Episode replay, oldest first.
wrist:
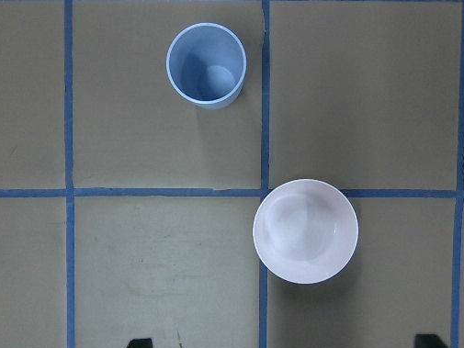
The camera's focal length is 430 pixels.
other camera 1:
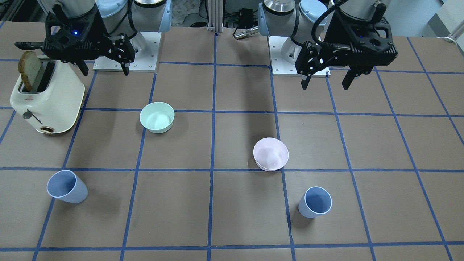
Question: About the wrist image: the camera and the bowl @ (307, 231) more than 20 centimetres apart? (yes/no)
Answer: yes

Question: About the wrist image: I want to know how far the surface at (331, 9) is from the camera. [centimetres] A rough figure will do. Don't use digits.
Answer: fifty-two centimetres

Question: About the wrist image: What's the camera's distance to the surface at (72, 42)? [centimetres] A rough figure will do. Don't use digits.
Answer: fifty-three centimetres

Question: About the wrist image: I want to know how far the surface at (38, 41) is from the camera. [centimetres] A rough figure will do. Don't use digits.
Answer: fifty-four centimetres

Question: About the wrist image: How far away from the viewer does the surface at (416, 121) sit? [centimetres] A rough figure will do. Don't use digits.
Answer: fifty-two centimetres

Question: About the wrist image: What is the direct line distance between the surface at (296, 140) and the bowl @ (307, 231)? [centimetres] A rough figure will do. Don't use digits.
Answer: eleven centimetres

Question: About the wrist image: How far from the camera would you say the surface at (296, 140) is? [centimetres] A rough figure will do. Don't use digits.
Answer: fifty-two centimetres

